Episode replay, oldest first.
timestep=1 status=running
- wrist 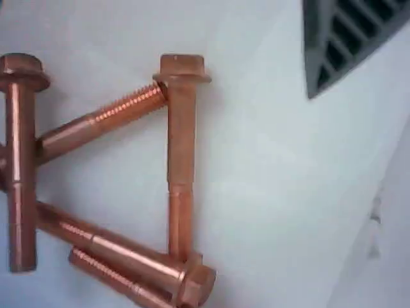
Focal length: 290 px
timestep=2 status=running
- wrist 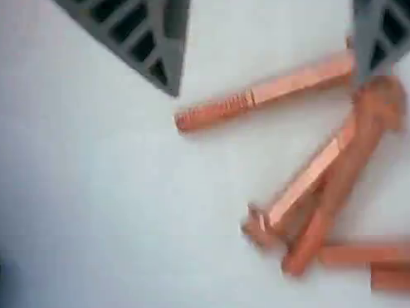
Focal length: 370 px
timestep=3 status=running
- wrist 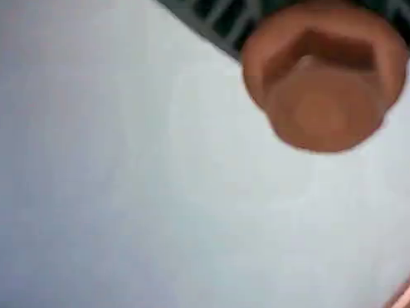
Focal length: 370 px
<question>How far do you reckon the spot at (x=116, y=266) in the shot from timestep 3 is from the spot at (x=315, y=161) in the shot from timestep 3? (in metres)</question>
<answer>0.166</answer>
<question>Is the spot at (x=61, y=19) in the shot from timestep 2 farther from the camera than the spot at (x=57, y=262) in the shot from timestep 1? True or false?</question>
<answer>true</answer>
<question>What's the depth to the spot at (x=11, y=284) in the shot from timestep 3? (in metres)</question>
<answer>0.285</answer>
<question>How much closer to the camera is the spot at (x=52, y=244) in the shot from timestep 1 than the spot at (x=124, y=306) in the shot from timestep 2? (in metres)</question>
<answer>0.074</answer>
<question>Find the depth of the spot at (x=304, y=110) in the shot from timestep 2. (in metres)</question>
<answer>0.276</answer>
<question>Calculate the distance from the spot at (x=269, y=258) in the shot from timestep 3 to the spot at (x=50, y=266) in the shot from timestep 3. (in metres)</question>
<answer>0.162</answer>
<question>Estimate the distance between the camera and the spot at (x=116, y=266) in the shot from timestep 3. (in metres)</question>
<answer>0.281</answer>
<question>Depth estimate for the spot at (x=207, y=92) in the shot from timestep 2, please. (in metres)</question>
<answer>0.281</answer>
